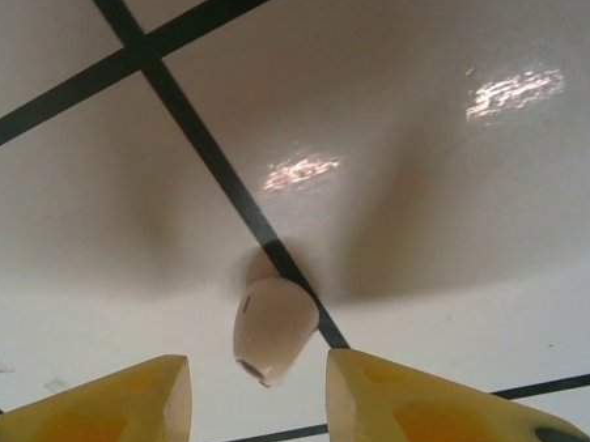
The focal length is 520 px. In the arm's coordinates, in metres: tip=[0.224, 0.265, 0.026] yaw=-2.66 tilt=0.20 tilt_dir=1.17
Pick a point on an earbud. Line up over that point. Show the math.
Earbud: at (276, 321)
Going straight down, the gripper lands at: (257, 380)
Offset right in the image ≈ 0.002 m
Offset up in the image ≈ 0.009 m
Image right, in the arm's axes = (cos(yaw), sin(yaw)) = (cos(-2.66), sin(-2.66)) = (-0.886, -0.463)
Image up, in the arm's axes = (-sin(yaw), cos(yaw)) = (0.463, -0.886)
Move = offset right * image right + offset up * image up = 0.002 * (-0.886, -0.463) + 0.009 * (0.463, -0.886) = (0.002, -0.009) m
Target = tip + move = (0.224, 0.265) + (0.002, -0.009) = (0.226, 0.256) m
Distance to move = sqrt(0.002^2 + (-0.009)^2) = 0.009 m
Lined up already (within 0.02 m)? 0.009 < 0.02, so yes
